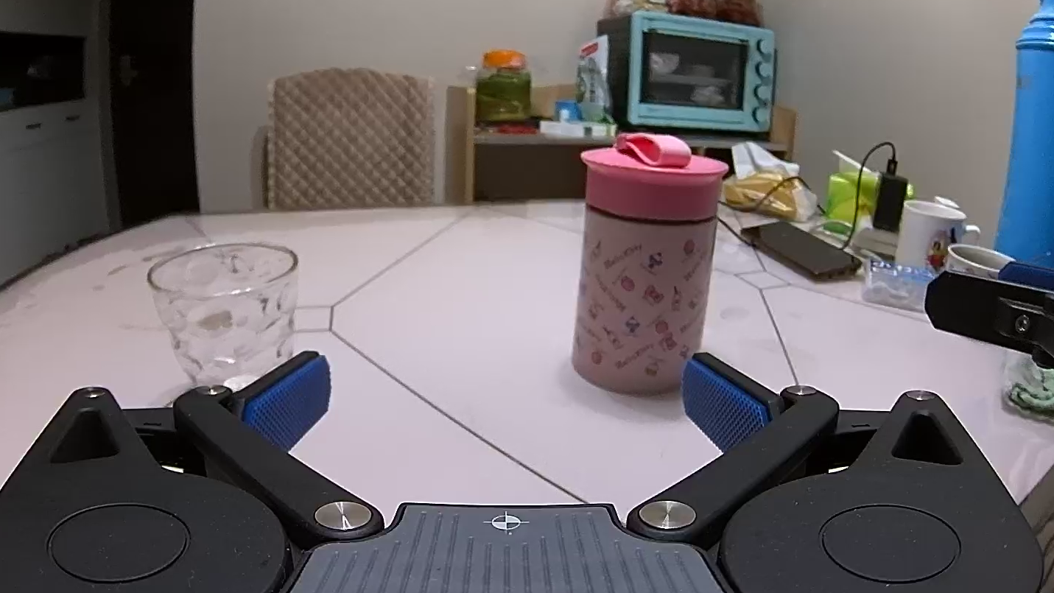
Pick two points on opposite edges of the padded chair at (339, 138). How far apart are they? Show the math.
Real span: about 43.3 cm
Edges: (266, 140), (439, 137)
Span in pixels = sqrt((439 - 266)^2 + (140 - 137)^2) = 173 px
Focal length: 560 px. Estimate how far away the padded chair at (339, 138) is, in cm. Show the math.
Distance = focal length * real span / span in pixels = 560 * 43.3 / 173 = 140.2 cm
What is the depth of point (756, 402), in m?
0.104
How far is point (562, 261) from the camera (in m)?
0.569
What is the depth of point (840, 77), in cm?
111.9
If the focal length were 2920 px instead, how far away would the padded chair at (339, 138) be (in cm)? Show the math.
Distance = focal length * real span / span in pixels = 2920 * 43.3 / 173 = 730.8 cm
